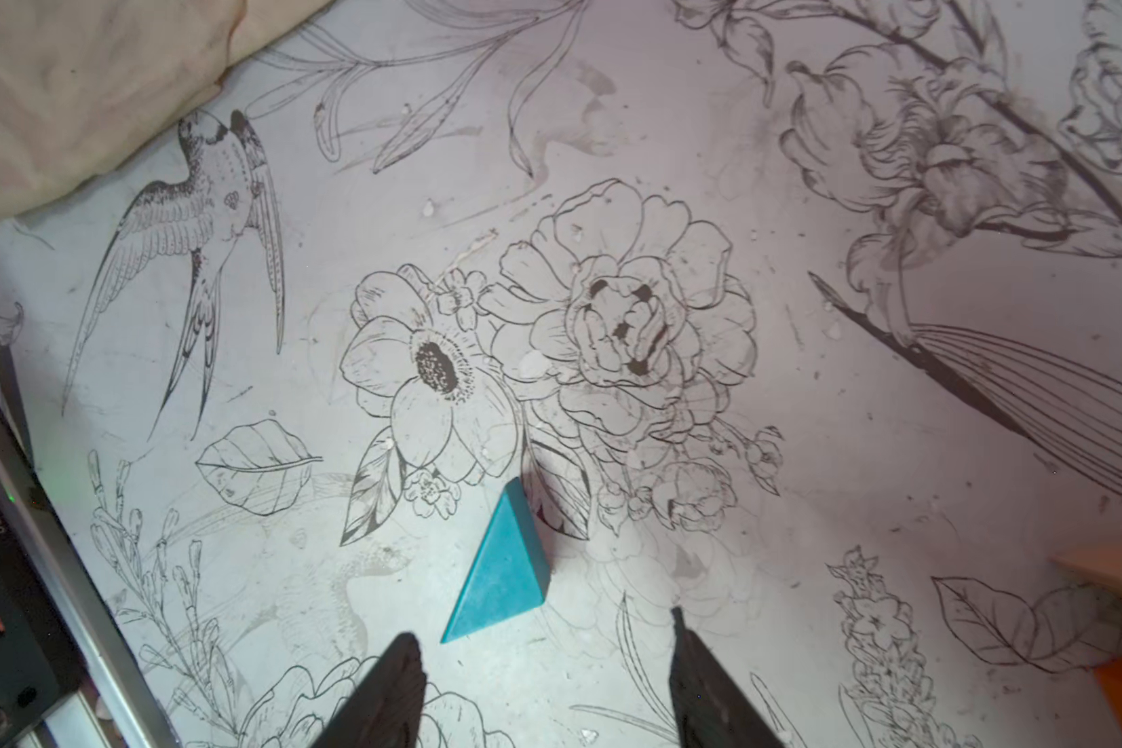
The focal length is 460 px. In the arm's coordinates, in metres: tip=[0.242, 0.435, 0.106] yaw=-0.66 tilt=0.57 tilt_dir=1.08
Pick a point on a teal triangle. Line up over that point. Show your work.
Teal triangle: at (508, 578)
Spot straight below the gripper: (572, 554)
Gap right in the image ≈ -0.020 m
Gap up in the image ≈ -0.002 m
Image right, in the arm's axes = (cos(yaw), sin(yaw)) = (cos(-0.66), sin(-0.66)) = (0.790, -0.613)
Image up, in the arm's axes = (-sin(yaw), cos(yaw)) = (0.613, 0.790)
Move = gap right × image right + gap up × image up = -0.020 × (0.790, -0.613) + (-0.002) × (0.613, 0.790) = (-0.017, 0.011) m
Target = tip + move = (0.242, 0.435) + (-0.017, 0.011) = (0.225, 0.446) m
Distance to move = √((-0.017)² + 0.011²) = 0.02025 m
Lined up before the move (within 0.02 m)? 0.02025 ≥ 0.02, so no
